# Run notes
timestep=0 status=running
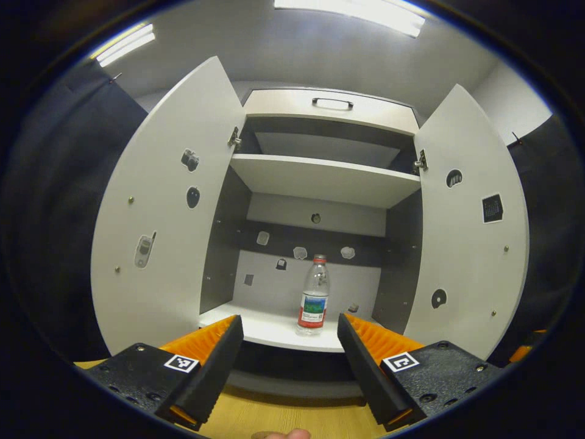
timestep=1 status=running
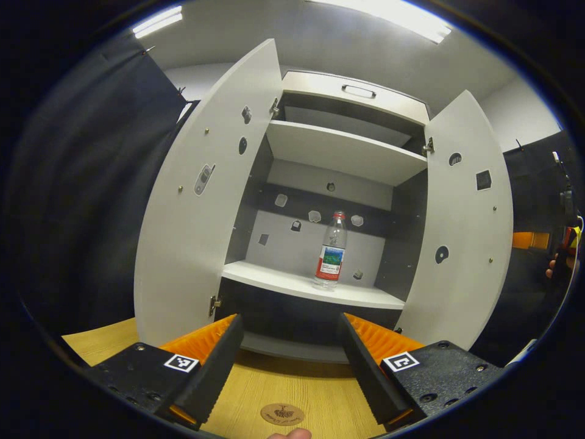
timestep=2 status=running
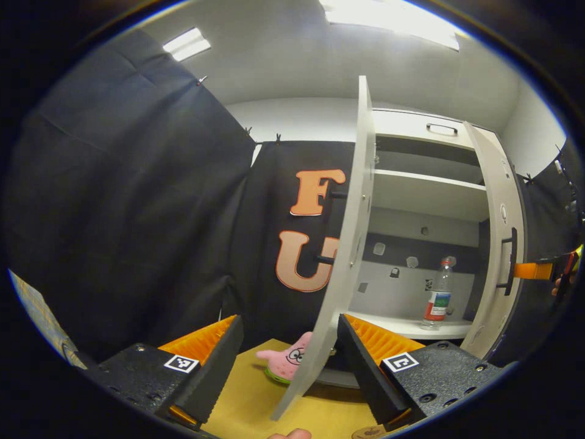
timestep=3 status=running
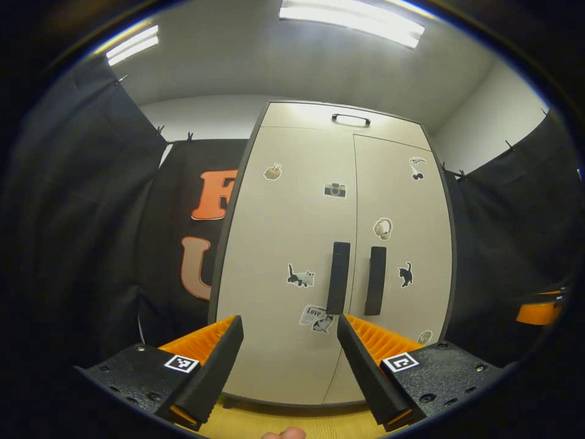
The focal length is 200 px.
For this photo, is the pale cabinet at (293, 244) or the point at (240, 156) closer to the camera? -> the pale cabinet at (293, 244)
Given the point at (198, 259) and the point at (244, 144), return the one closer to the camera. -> the point at (198, 259)
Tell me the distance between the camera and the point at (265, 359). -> approx. 29cm
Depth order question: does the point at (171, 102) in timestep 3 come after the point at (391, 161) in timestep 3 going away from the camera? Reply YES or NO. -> YES
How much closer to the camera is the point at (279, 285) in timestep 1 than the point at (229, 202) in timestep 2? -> 60cm
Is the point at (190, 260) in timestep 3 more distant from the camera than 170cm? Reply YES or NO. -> NO
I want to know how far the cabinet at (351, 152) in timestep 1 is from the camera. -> approx. 55cm
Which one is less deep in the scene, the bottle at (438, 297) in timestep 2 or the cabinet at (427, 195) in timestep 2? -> the bottle
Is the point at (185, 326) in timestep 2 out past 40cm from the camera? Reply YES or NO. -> YES
